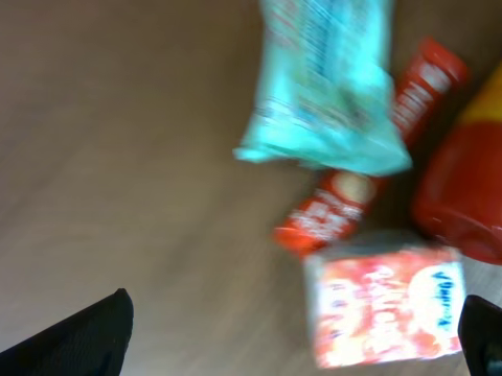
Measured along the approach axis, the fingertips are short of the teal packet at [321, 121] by 8 centimeters.
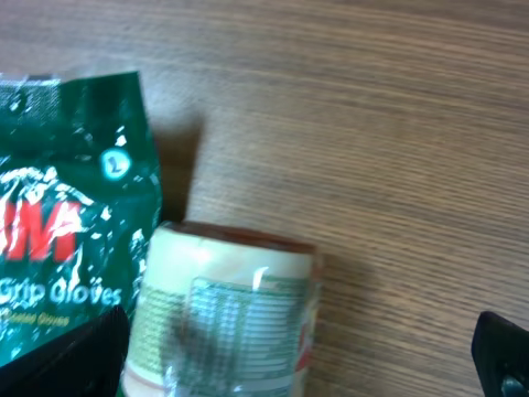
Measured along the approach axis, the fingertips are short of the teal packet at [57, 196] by 9 centimeters.
